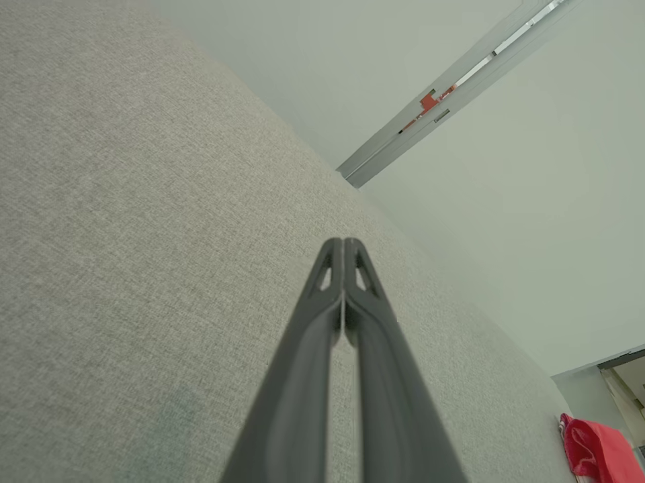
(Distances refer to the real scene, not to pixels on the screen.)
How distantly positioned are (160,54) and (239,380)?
0.951ft

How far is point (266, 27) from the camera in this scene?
1.966ft

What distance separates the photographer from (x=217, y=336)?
0.186m

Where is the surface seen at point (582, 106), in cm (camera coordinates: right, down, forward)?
(50.5, -26.1, 60.0)

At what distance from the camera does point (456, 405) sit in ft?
1.026

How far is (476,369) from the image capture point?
38.6cm

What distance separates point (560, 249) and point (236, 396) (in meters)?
0.892

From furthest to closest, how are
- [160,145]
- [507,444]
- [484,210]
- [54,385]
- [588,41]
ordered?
[484,210]
[588,41]
[507,444]
[160,145]
[54,385]

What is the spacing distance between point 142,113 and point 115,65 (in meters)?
0.052

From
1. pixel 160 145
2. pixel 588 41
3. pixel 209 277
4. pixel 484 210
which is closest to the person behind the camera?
pixel 209 277

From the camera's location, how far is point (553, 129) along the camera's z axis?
2.079 feet

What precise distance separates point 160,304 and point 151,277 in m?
0.016

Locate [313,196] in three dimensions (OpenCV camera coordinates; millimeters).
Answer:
(-9, -46, 335)

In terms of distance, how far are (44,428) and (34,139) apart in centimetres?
14.4

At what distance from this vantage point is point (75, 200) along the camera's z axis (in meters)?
0.171

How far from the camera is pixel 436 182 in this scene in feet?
2.423

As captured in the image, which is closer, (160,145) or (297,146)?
(160,145)

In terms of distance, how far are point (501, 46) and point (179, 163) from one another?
0.616m

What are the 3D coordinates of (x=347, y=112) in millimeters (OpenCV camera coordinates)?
(52, -271, 674)

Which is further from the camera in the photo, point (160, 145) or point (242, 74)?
point (242, 74)

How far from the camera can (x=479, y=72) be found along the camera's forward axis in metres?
0.594

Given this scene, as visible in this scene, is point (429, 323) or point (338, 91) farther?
point (338, 91)

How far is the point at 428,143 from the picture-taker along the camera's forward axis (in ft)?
2.254
